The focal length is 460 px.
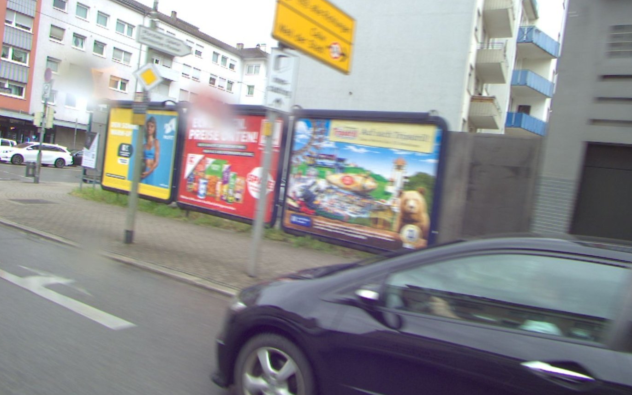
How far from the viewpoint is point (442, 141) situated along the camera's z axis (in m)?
8.75

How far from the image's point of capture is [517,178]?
8.12m

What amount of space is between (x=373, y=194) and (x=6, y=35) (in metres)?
40.8

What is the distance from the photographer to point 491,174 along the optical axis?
838 centimetres

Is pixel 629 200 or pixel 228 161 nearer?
pixel 629 200

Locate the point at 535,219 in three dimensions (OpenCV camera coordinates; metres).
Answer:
(3.80, 0.37, 7.89)

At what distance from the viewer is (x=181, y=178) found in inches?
512

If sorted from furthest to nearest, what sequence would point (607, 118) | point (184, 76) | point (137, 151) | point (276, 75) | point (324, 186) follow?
point (184, 76) > point (137, 151) > point (324, 186) > point (607, 118) > point (276, 75)

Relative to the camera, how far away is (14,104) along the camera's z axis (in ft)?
127

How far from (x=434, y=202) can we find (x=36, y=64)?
4280 centimetres

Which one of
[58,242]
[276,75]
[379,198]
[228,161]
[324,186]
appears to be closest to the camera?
[276,75]

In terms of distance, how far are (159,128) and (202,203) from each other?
2960mm

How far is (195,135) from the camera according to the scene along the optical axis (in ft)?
41.9

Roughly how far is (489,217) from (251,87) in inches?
2333

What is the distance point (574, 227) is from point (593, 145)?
4.50 ft

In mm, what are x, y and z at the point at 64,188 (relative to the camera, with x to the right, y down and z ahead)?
(-10293, -351, 18618)

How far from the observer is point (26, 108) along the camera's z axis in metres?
39.5

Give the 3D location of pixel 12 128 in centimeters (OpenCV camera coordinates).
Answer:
(-2998, -651, 4472)

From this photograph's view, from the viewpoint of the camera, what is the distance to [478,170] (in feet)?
28.0

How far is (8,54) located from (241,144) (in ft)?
121

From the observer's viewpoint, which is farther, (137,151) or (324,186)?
(137,151)

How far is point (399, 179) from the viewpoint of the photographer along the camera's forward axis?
932cm

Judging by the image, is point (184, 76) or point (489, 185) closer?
point (489, 185)
